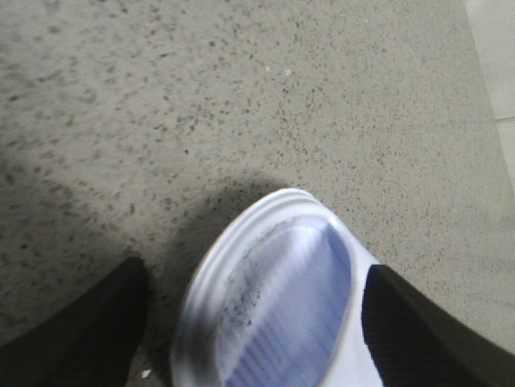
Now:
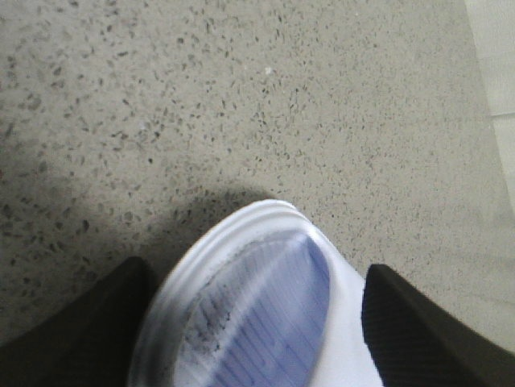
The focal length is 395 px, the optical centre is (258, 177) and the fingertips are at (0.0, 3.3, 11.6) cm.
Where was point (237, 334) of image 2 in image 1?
[266, 315]
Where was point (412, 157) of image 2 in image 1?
[420, 157]
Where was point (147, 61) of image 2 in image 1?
[184, 62]
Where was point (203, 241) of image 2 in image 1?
[232, 228]
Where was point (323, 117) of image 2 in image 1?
[337, 116]
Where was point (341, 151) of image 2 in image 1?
[354, 148]
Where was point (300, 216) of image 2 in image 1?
[319, 204]
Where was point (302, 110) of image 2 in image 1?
[318, 109]
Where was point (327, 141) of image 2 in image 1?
[341, 139]
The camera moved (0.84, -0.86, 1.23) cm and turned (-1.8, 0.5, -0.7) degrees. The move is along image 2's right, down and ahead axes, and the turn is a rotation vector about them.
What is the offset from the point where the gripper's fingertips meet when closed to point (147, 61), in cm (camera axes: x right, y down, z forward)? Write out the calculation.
Match in image 1: (184, 62)
Lens distortion: small
Without the rotation = (184, 62) rotated by (1.8, -0.5, 0.7) degrees = (181, 47)
Shift in x = 181 - 147 = 34 px
Pixels from centre = 181 - 258 = -77 px
Depth = (focal length * move right - pixels from centre * move ahead) / shift = (395 * 0.84 - (-77) * 1.23) / 34 = (331.8 - (-94.71)) / 34 = 426.51 / 34 = 12.5 cm
Right of the camera = (x - centre x) * depth / focal length = (147 - 258) * 12.5 / 395 = -3.5 cm
Down from the camera = (y - centre y) * depth / focal length = (61 - 177) * 12.5 / 395 = -3.7 cm
From the fingertips = (right, down, depth) - fingertips = (-3.5, -3.7, 12.5) - (0.0, 3.3, 11.6) = (-3.5, -7.0, 0.9) cm
Would the fingertips close on that exact spot? no
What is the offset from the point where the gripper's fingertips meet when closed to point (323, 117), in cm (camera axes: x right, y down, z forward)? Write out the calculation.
Match in image 1: (337, 116)
Lens distortion: small
Without the rotation = (337, 116) rotated by (1.8, -0.5, 0.7) degrees = (335, 104)
Shift in y = 104 - 117 = -13 px
Pixels from centre = 104 - 177 = -73 px
Depth = (focal length * move down - pixels from centre * move ahead) / shift = (395 * (-0.86) - (-73) * 1.23) / (-13) = (-339.7 - (-89.79)) / (-13) = -249.91 / (-13) = 19.2 cm
Right of the camera = (x - centre x) * depth / focal length = (323 - 258) * 19.2 / 395 = 3.2 cm
Down from the camera = (y - centre y) * depth / focal length = (117 - 177) * 19.2 / 395 = -2.9 cm
From the fingertips = (right, down, depth) - fingertips = (3.2, -2.9, 19.2) - (0.0, 3.3, 11.6) = (3.2, -6.2, 7.6) cm
Would the fingertips close on that exact spot? no
